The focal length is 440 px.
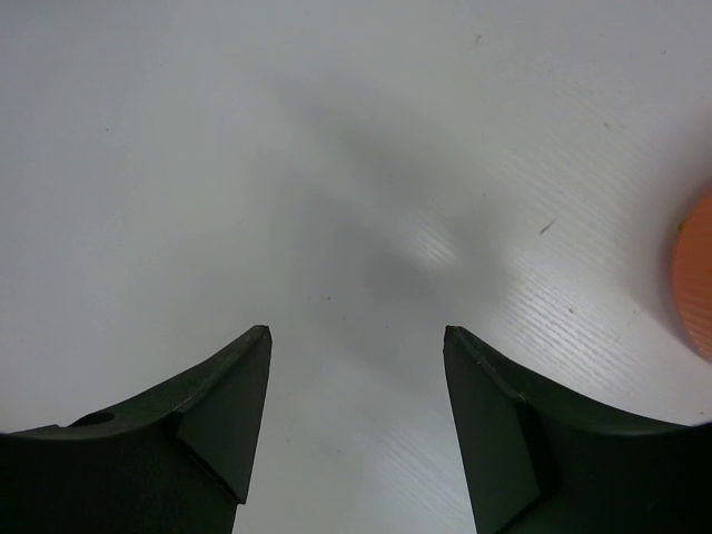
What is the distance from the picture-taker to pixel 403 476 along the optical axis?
320 mm

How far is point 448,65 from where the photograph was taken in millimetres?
294

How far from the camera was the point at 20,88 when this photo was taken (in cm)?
37.3

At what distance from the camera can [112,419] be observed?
0.073 meters

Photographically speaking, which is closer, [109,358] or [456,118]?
[456,118]

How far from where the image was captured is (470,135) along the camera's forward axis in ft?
0.963

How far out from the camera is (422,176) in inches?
11.90

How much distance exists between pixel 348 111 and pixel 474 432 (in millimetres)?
255

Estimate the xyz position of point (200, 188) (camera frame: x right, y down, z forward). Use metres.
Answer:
(-0.127, -0.065, 0.340)

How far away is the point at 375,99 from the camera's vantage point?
306mm

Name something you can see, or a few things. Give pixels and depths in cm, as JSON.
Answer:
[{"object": "orange bowl", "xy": [694, 273], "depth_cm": 22.9}]

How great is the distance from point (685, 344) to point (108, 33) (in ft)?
1.577

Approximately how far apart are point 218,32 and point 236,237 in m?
0.156

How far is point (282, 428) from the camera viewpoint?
339 mm

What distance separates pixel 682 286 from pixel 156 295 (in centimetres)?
36.7

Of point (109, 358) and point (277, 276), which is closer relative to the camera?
point (277, 276)

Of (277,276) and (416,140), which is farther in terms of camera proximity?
(277,276)

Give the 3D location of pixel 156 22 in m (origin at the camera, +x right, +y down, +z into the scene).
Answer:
(-0.163, -0.196, 0.340)
